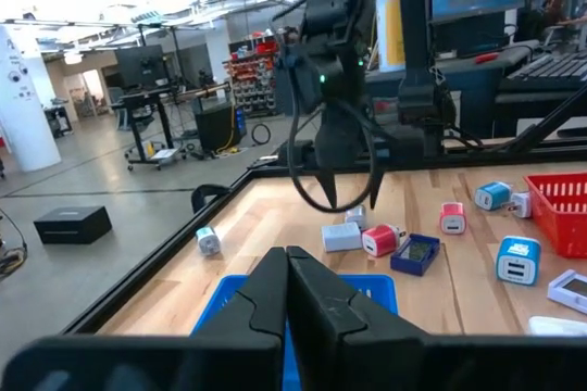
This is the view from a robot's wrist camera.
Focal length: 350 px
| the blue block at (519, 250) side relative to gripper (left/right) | right |
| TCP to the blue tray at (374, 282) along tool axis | 15.7 cm |
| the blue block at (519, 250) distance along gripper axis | 20.5 cm |
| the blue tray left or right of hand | right |
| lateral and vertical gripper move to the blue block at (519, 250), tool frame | 24.7 cm right / 10.7 cm down |
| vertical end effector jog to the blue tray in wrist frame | 11.2 cm down |
